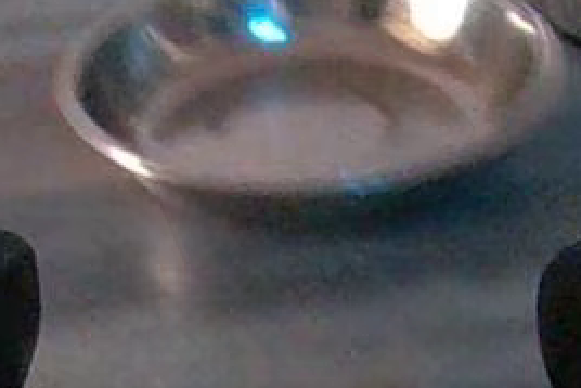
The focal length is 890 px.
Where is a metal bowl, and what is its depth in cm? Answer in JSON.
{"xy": [265, 83], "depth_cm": 29.4}
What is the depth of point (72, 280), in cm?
23.8
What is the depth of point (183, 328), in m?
0.221
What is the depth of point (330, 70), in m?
0.296
